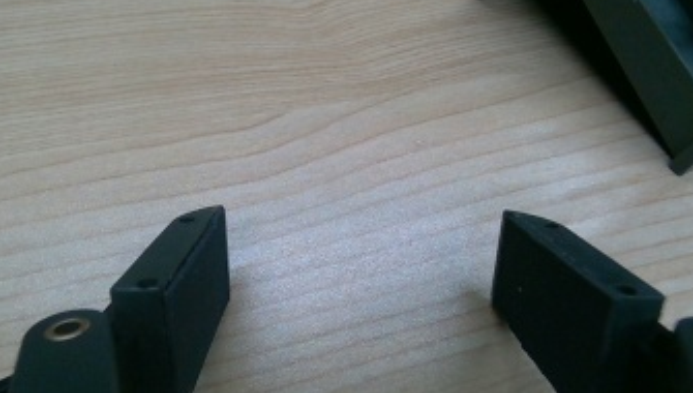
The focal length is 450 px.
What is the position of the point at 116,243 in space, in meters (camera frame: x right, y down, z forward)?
(-0.059, 0.012, 0.111)

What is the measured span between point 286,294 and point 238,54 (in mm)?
84

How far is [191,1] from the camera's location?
16.1cm

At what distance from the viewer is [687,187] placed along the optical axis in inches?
5.24

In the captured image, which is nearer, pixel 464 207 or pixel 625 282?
pixel 625 282

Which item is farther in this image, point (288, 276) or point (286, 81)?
point (286, 81)

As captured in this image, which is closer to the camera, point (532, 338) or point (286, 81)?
point (532, 338)

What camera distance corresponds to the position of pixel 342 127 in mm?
136

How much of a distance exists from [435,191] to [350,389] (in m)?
0.058

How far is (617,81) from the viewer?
153mm

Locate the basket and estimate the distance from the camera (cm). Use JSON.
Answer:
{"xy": [667, 61], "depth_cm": 12.9}

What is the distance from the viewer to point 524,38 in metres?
0.161

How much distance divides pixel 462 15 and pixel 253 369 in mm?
138

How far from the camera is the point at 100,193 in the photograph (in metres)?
0.118

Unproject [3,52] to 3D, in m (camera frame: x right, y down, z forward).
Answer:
(-0.112, -0.047, 0.141)

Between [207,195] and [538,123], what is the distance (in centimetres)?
10.1

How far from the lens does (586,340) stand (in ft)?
0.226

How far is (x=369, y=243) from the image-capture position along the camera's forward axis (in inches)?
4.61
